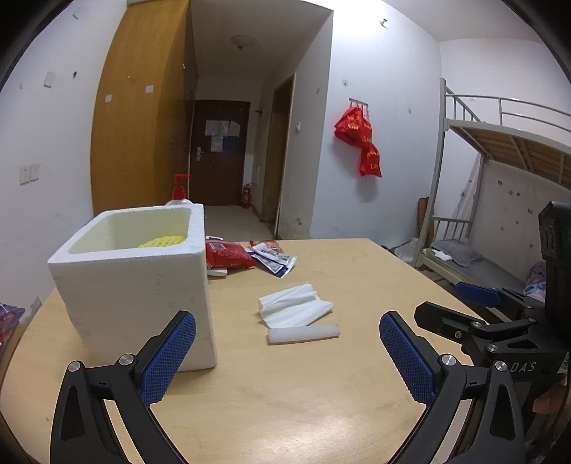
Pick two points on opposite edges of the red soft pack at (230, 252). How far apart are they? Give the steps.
Actual size: about 5.5 cm
Opposite edges: (230, 242), (230, 268)
Apparent size = 268 - 242 = 26 px
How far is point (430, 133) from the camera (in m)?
1.826
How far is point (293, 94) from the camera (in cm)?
196.8
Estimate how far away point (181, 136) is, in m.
2.380
